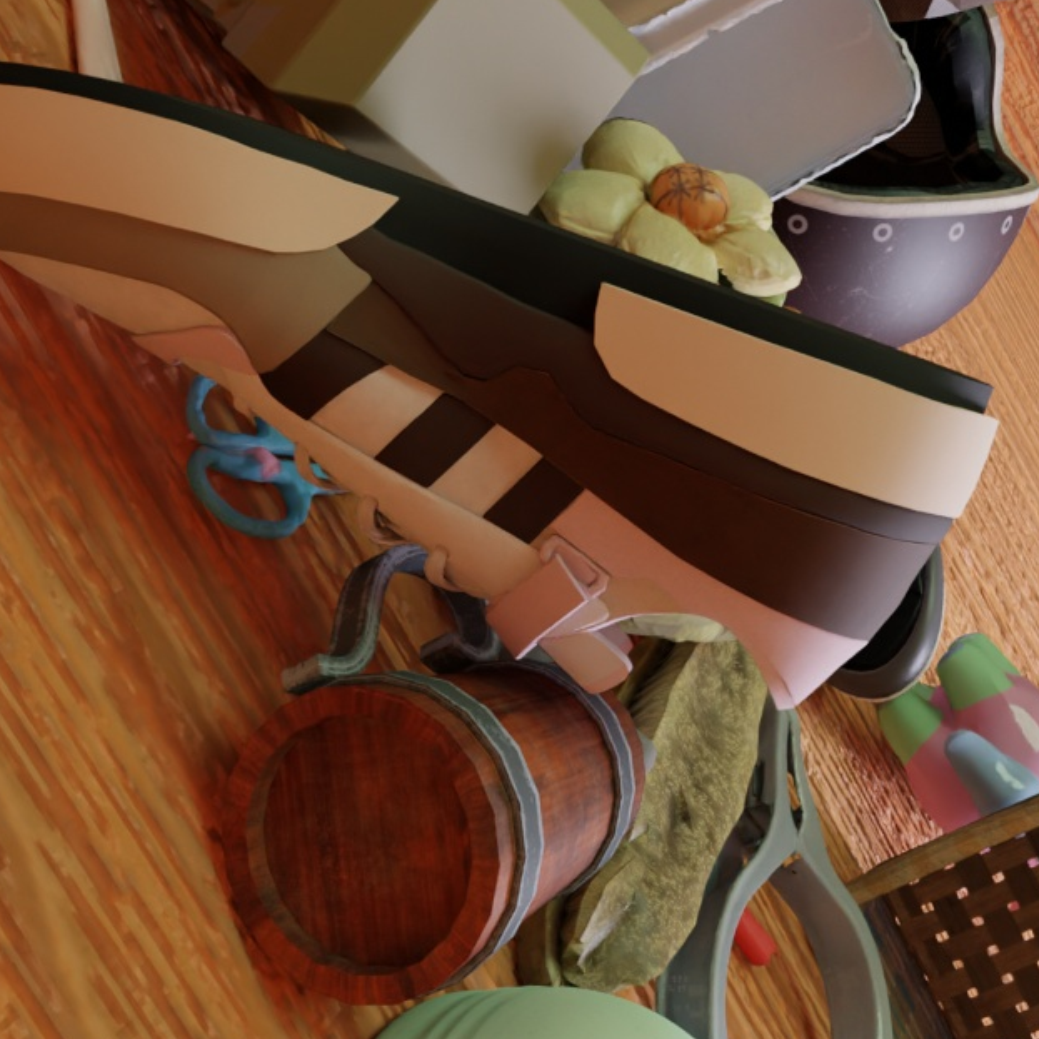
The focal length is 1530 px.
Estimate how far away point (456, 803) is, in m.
0.387
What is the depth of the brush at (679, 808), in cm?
54.3
